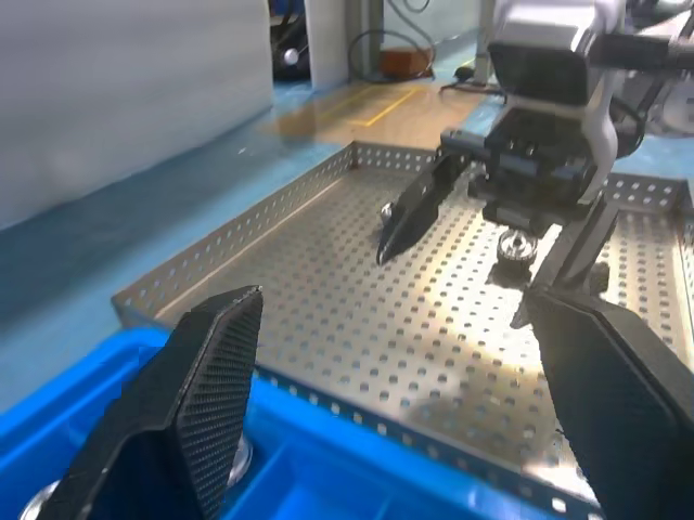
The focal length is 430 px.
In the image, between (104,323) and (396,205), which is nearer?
(396,205)

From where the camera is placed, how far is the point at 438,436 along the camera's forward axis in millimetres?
211

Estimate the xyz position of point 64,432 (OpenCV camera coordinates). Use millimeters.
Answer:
(-150, 89, 222)

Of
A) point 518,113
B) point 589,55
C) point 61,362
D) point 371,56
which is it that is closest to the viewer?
point 589,55

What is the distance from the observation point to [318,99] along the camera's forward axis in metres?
0.96

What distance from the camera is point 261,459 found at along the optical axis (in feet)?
0.73

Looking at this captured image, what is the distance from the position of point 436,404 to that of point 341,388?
63 mm

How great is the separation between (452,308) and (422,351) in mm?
57

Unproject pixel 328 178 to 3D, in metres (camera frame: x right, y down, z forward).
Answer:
(-0.025, -0.114, 0.558)

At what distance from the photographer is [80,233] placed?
497 millimetres

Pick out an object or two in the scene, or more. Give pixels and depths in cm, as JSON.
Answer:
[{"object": "steel tray", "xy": [324, 313], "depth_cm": 34.9}]

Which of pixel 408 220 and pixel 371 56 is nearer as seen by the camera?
pixel 408 220

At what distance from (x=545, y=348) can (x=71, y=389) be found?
0.24 meters

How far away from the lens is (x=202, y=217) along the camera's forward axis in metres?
0.51

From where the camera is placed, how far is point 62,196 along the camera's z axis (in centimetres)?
55.6

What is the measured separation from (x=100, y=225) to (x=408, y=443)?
46.5 cm

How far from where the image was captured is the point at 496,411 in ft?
0.85

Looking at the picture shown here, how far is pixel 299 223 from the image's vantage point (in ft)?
1.59
